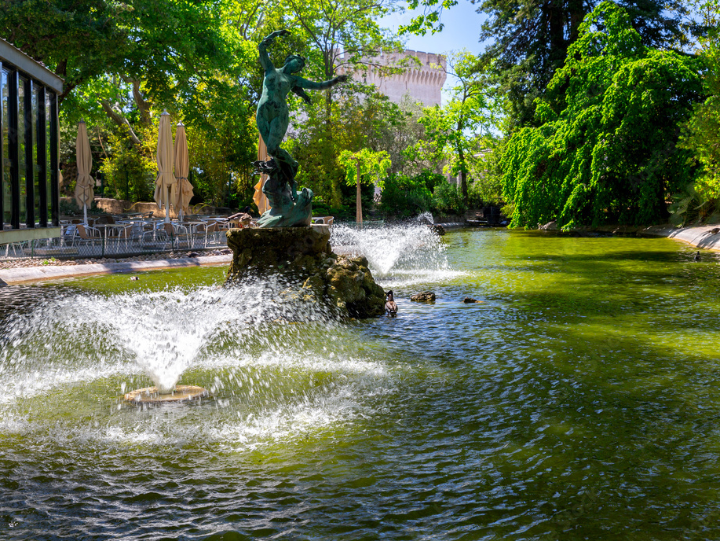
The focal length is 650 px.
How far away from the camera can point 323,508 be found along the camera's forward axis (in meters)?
3.50

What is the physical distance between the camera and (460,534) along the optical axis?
10.6 feet

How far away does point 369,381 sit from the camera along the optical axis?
5.86 m

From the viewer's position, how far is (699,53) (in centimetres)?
2607

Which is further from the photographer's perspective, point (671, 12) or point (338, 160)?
point (338, 160)

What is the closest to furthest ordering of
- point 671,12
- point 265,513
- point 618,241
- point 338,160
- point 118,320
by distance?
point 265,513, point 118,320, point 618,241, point 671,12, point 338,160

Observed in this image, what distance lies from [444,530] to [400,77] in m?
65.7

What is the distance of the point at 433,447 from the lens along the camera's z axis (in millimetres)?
4333

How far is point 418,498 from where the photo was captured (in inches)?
142

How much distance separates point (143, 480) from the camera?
12.6ft

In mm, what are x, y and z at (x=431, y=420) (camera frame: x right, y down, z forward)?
(532, 1114, 4849)

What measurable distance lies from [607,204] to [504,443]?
2450 cm

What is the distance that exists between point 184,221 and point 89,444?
20006 millimetres

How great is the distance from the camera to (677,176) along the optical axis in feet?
83.0

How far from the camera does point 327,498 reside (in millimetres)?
3617

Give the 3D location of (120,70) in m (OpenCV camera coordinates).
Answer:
(-7.72, -6.44, 20.96)

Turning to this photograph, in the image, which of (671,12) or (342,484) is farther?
(671,12)

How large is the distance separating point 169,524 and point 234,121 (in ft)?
75.8

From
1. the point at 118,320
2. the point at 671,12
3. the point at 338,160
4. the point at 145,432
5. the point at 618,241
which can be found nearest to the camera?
the point at 145,432

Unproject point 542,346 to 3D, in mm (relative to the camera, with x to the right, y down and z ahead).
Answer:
(1994, 826, 7097)

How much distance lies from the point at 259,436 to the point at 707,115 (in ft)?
69.2

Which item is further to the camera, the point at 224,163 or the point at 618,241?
the point at 224,163

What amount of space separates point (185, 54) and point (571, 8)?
17895 millimetres
